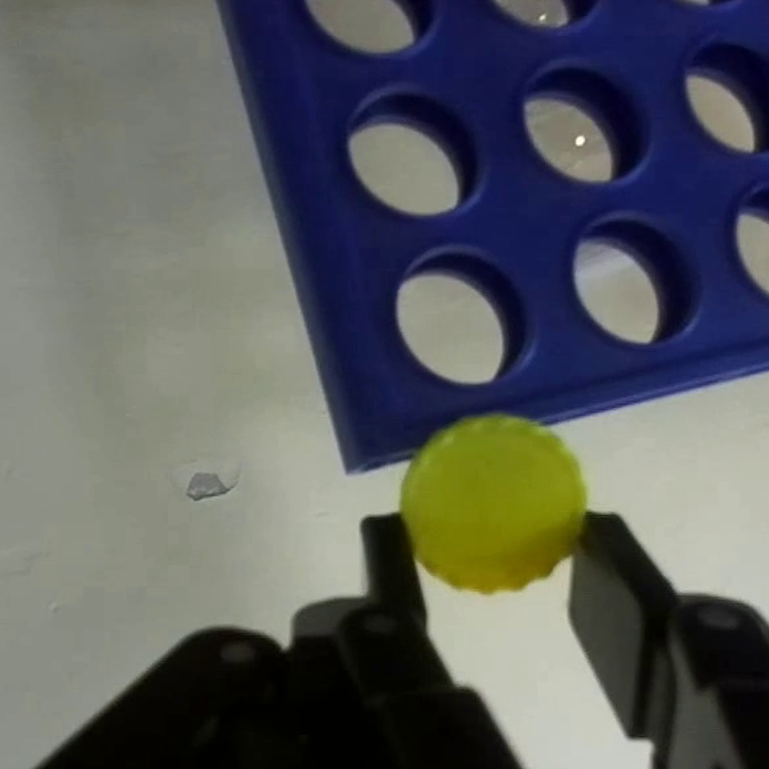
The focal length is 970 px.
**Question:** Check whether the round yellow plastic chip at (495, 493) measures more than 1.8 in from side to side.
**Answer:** no

